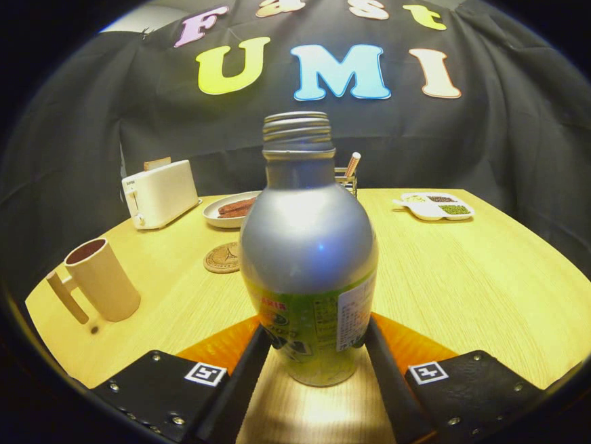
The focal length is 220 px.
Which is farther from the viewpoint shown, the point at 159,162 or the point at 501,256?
the point at 159,162

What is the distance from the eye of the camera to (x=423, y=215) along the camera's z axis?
0.365 metres

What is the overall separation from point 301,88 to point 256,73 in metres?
0.196

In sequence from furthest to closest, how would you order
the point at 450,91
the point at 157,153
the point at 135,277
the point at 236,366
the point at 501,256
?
the point at 157,153, the point at 450,91, the point at 135,277, the point at 501,256, the point at 236,366

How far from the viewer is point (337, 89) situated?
0.597 meters

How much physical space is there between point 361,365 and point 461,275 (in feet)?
0.590

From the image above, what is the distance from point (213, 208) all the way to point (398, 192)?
19.20 inches

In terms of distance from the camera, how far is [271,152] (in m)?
0.081

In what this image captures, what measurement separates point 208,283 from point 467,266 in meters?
0.350

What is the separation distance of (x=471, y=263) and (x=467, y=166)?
22.39 inches

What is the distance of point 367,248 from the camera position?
3.23 inches

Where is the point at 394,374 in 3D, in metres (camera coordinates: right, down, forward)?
(0.040, 0.074, 0.065)

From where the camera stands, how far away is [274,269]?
0.078 m

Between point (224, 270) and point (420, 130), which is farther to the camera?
point (420, 130)

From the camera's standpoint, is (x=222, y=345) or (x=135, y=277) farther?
(x=135, y=277)

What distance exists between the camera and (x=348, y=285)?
0.078 meters

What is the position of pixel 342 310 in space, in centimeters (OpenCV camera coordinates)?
(1.9, 4.2, 8.4)

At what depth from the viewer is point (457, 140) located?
0.548 m

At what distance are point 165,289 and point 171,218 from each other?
31.7cm

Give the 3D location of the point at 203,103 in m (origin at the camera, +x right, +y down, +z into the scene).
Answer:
(-0.375, -0.533, 0.703)

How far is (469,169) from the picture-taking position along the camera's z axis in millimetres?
570

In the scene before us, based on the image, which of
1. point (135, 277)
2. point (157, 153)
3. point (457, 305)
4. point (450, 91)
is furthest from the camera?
point (157, 153)

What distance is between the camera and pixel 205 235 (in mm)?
430
